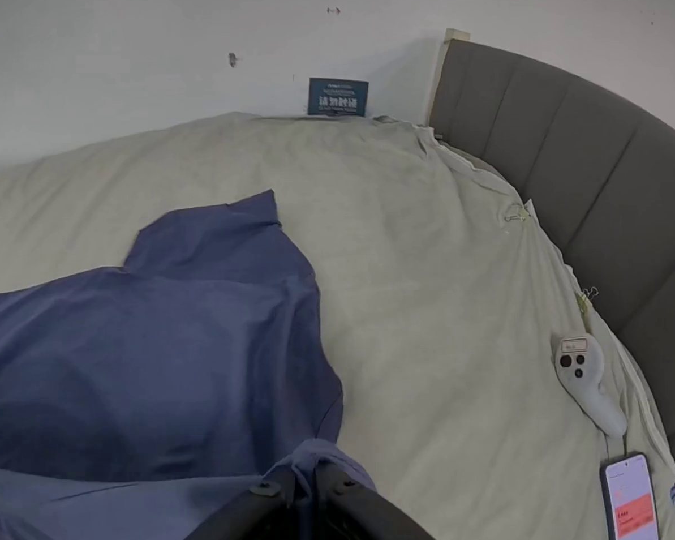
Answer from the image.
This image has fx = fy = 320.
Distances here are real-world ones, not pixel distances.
Q: how far away is the spot at [248, 461] from the spot at [80, 168]
Answer in a sentence.
A: distance from the spot at [80, 168] to the spot at [248, 461] is roughly 762 millimeters
Q: camera to the spot at [403, 271] distance pls
Tell me briefly.
A: The spot at [403, 271] is at a depth of 381 millimeters.
Q: Where along the depth axis is the spot at [317, 317], counting from the camera? Answer in a sentence.
A: From the lens, the spot at [317, 317] is about 308 millimeters away.
Q: For my depth test, please say which of the spot at [429, 123] and the spot at [108, 457] is the farther object. Answer in a sentence.
A: Of the spot at [429, 123] and the spot at [108, 457], the more remote from the camera is the spot at [429, 123].
Q: Which is closest to the camera between the spot at [80, 168] and the spot at [248, 461]? Answer in a sentence.
A: For the spot at [80, 168] versus the spot at [248, 461], closer to the camera is the spot at [248, 461].
Q: What's the distance from my viewpoint to the spot at [220, 384]? Tell me briefly.
A: The spot at [220, 384] sits 247 millimeters from the camera.
Q: What's the 3D distance the spot at [220, 384] to the spot at [429, 123]? Answer in a sentence.
A: Between the spot at [220, 384] and the spot at [429, 123], the distance is 930 millimeters.
